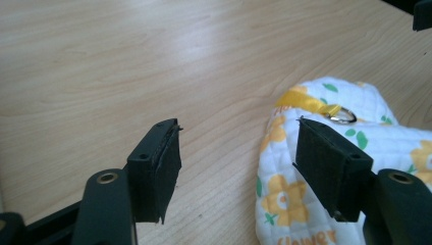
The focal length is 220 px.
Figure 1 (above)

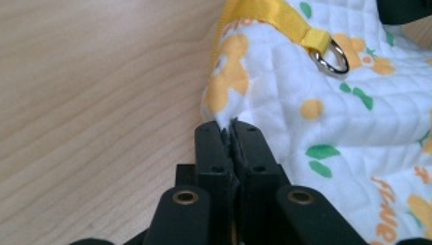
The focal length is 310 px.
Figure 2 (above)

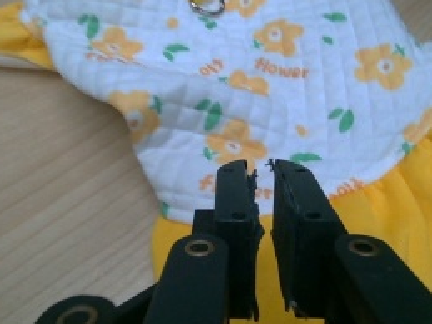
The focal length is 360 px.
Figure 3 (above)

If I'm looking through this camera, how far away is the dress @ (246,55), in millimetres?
206
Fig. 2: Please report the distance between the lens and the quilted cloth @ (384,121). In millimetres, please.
118
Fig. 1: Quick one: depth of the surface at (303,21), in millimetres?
333
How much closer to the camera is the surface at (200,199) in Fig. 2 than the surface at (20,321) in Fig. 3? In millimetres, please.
75
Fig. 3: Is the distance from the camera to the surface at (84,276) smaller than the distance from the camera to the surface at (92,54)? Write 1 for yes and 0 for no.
1
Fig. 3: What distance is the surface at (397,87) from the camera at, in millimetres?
190
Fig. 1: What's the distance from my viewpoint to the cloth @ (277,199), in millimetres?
131
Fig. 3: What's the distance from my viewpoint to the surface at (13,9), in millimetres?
229
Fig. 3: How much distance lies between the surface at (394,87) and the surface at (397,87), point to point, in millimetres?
2
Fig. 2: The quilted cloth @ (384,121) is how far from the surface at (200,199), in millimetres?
82
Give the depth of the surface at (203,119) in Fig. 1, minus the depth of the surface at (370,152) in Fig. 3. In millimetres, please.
34
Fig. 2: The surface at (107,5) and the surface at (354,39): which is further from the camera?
surface at (107,5)
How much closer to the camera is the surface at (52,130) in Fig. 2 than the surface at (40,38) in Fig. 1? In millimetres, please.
97
